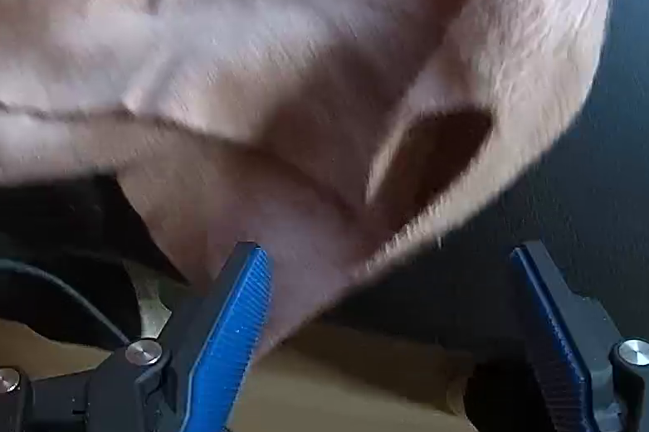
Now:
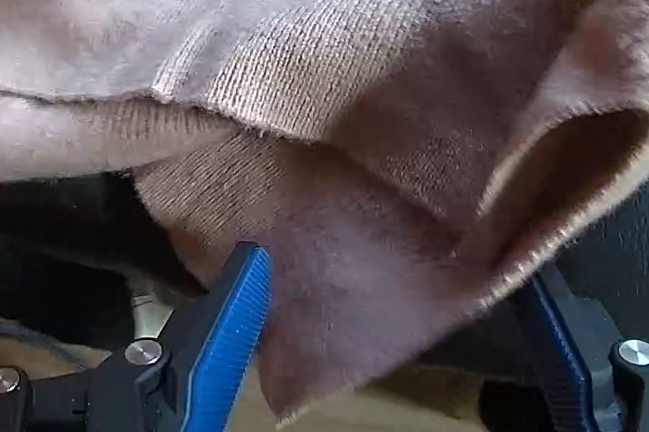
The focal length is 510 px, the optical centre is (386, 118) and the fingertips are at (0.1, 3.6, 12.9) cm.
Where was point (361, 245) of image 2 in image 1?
[289, 225]
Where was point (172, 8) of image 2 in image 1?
[142, 37]
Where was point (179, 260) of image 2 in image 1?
[160, 249]
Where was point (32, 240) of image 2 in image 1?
[38, 235]
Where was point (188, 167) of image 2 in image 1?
[158, 167]
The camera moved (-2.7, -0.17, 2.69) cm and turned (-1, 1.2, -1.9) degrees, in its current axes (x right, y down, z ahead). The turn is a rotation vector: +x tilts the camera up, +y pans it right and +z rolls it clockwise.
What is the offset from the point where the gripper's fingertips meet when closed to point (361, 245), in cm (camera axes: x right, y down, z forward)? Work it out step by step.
In image 1: (289, 225)
Lens distortion: small
Without the rotation = (289, 225) rotated by (1, -1.2, 1.9) degrees = (275, 213)
Shift in x = 275 - 361 = -86 px
Pixels from centre = 275 - 386 = -111 px
Depth = (focal length × move right - pixels from centre × move ahead) / shift = (510 × (-2.7) - (-111) × 2.69) / (-86) = (-1377 - (-298.59)) / (-86) = -1078.41 / (-86) = 12.5 cm
Right of the camera = (x - centre x) × depth / focal length = (361 - 386) × 12.5 / 510 = -0.6 cm
Down from the camera = (y - centre y) × depth / focal length = (245 - 118) × 12.5 / 510 = 3.1 cm
From the fingertips = (right, down, depth) - fingertips = (-0.6, 3.1, 12.5) - (0.1, 3.6, 12.9) = (-0.7, -0.5, -0.4) cm
Is that point where the fingertips would close? yes
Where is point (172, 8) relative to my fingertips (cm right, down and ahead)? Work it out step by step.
In image 1: (142, 37)
Lens distortion: too large to triangulate
Depth by eye ≈ 14.4 cm
Right of the camera ≈ -6.6 cm
Down from the camera ≈ -3.4 cm
From the fingertips = (right, down, depth) - fingertips = (-6.6, -3.4, 14.4) - (0.1, 3.6, 12.9) = (-6.7, -7.0, 1.5) cm
Is that point where the fingertips would close? no
